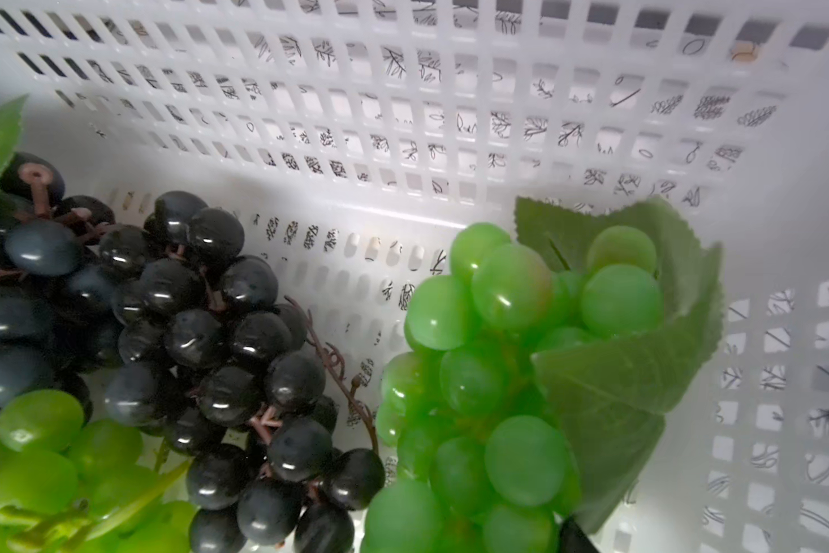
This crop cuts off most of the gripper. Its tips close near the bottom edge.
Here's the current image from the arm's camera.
lateral offset of the white perforated plastic basket at 423,103 from the gripper fingers, in millimeters? Roughly is fine.
=> 7 mm to the left.
Quick check: fingertips to the white perforated plastic basket at 423,103, along the approach axis, how far, in millimeters? Roughly is fine.
=> 73 mm.
What is the up/down distance the TCP must travel in the tool frame to align with the white perforated plastic basket at 423,103, in millimeters? Roughly is fine.
=> 93 mm up.
